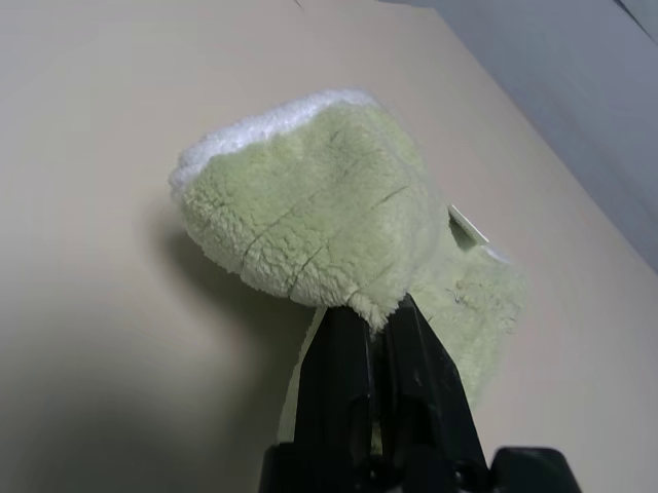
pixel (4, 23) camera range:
0.155 metres
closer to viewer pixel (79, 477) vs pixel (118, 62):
pixel (79, 477)
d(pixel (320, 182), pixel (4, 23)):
0.149 metres
